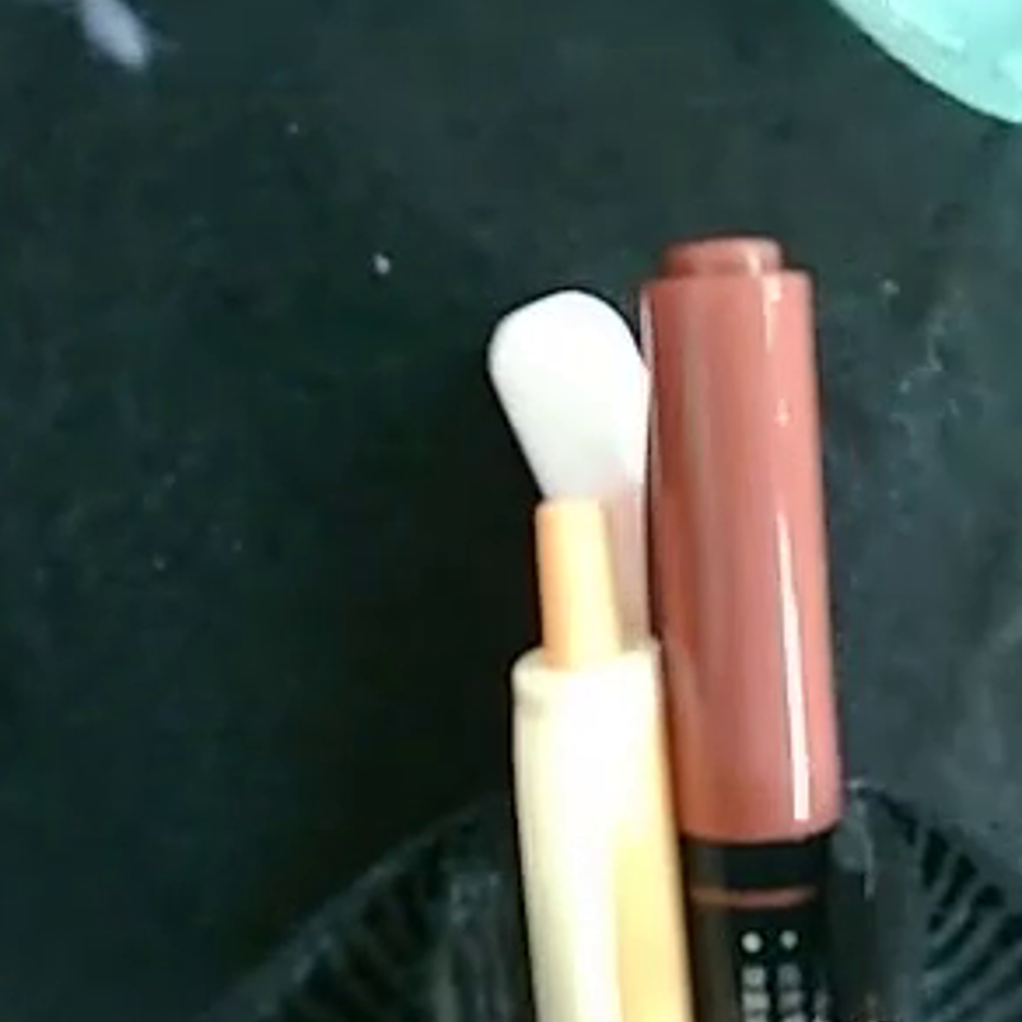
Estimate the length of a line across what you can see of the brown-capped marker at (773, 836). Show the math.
Real size ≈ 1.0 cm
Edge pixels: (679, 842), (826, 833)
Apparent size = √((826 − 679)² + (842 − 833)²) = 147 px
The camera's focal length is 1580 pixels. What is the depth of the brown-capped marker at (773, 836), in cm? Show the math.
Depth = focal length × real size / apparent size = 1580 × 1.0 / 147 = 10.7 cm
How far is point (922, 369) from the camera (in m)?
0.167
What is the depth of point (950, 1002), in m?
0.102
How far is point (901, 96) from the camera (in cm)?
16.9
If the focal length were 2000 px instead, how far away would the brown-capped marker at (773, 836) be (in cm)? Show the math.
Depth = focal length × real size / apparent size = 2000 × 1.0 / 147 = 13.6 cm
